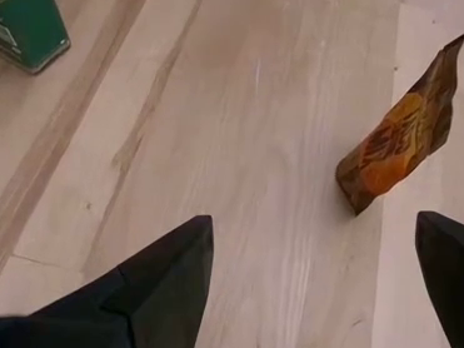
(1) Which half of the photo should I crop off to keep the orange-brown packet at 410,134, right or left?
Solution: left
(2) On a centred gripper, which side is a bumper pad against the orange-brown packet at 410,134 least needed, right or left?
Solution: left
